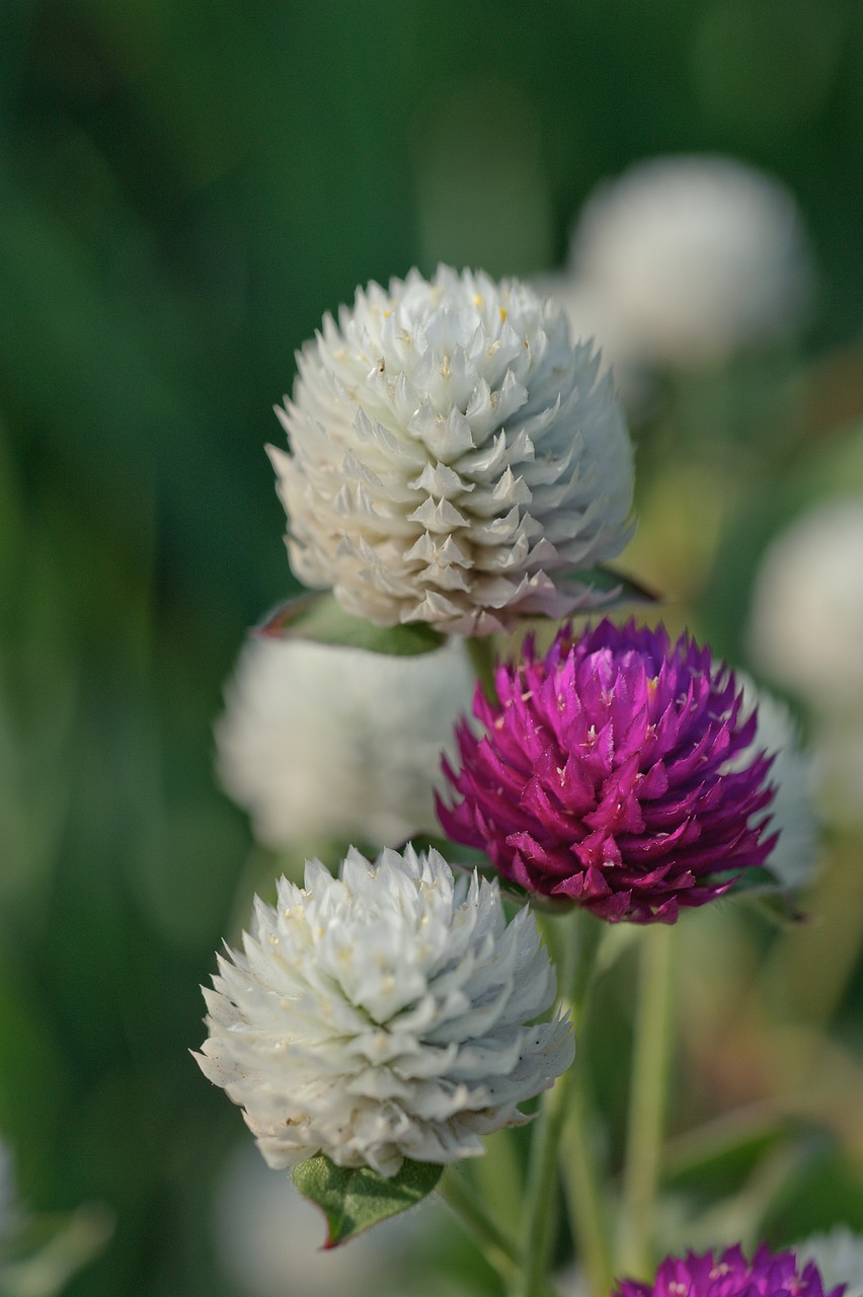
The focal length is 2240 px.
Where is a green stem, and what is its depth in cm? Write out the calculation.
Pixel: (648, 1098)
Edges: (635, 1275), (661, 927)
Apparent size = sqrt((661 - 635)^2 + (1275 - 927)^2) = 349 px
Physical size: about 2.6 cm
Distance = focal length * physical size / apparent size = 2240 * 2.6 / 349 = 16.7 cm
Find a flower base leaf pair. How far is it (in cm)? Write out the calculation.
Pixel: (347, 628)
Edges: (269, 615), (442, 644)
Apparent size = sqrt((442 - 269)^2 + (644 - 615)^2) = 175 px
Physical size: about 1.2 cm
Distance = focal length * physical size / apparent size = 2240 * 1.2 / 175 = 15.4 cm
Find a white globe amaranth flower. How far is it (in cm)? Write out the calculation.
Pixel: (383, 1015)
Edges: (195, 1055), (553, 985)
Apparent size = sqrt((553 - 195)^2 + (1055 - 985)^2) = 365 px
Physical size: about 2.0 cm
Distance = focal length * physical size / apparent size = 2240 * 2.0 / 365 = 12.3 cm
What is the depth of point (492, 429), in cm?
14.1
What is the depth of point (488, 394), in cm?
13.9
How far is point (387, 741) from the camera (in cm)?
19.9
